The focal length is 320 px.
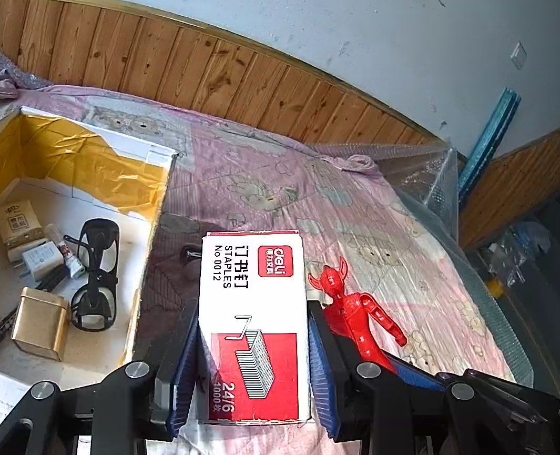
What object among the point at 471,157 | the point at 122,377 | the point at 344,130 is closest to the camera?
the point at 122,377

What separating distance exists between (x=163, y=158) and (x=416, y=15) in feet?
2.633

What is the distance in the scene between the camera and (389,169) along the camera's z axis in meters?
1.044

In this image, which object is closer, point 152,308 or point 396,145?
point 152,308

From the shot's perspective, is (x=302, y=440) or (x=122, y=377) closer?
(x=122, y=377)

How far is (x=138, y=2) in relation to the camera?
516 mm

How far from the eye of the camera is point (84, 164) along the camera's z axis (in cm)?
35.6

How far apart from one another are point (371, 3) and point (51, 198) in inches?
32.27

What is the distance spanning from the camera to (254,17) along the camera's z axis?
62.1cm

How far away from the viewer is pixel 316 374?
0.091 metres

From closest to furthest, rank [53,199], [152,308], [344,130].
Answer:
1. [152,308]
2. [53,199]
3. [344,130]

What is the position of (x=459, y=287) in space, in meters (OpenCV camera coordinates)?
(0.467, 0.155, 0.734)

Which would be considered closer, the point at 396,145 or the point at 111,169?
the point at 111,169

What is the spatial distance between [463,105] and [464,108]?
0.018 meters

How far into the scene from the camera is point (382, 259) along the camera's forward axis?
0.664 metres

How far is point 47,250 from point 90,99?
0.459 m

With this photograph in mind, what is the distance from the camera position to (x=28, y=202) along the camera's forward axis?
1.025ft

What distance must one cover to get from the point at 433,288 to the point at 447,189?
1.807 ft

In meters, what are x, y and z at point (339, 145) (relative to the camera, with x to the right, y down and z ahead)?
(0.181, -0.244, 0.942)

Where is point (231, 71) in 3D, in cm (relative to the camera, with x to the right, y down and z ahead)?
(-10.9, -37.0, 69.5)

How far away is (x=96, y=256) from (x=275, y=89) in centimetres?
61.8

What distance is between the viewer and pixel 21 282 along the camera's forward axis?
26.2 cm

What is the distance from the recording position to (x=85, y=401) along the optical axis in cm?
6.4
